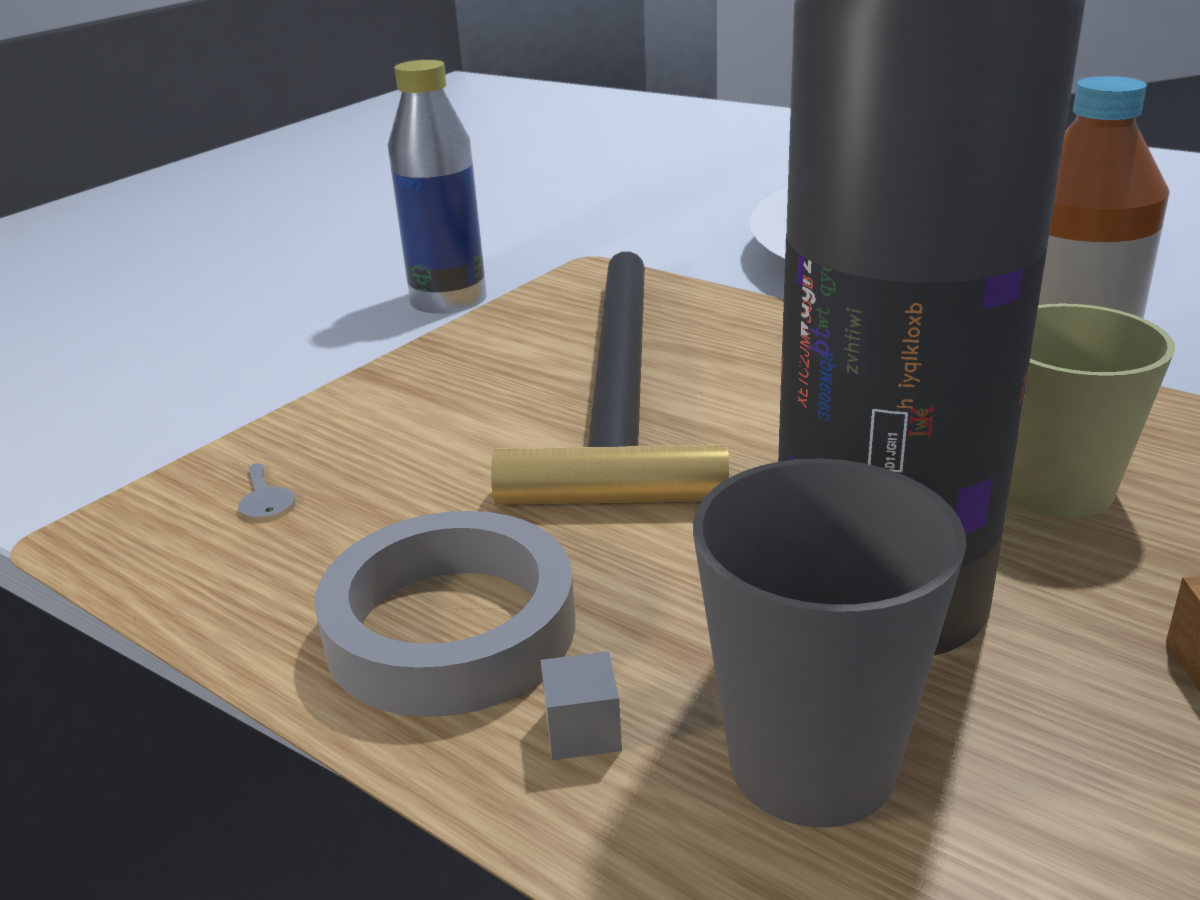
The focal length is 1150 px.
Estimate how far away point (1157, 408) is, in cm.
59.8
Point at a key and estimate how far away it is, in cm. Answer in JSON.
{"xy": [265, 499], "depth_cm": 55.8}
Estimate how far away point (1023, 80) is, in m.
0.334
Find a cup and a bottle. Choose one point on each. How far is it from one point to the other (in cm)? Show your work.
Cup: pixel (819, 663), depth: about 32.6 cm
Bottle: pixel (435, 194), depth: about 71.5 cm
Difference in the image plane: about 27.5 cm
Depth difference = 71.5 - 32.6 = 38.9 cm
Distance = sqrt(difference in the image plane^2 + depth difference^2) = sqrt(27.5^2 + 38.9^2) = 47.6 cm
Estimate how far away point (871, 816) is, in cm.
37.6
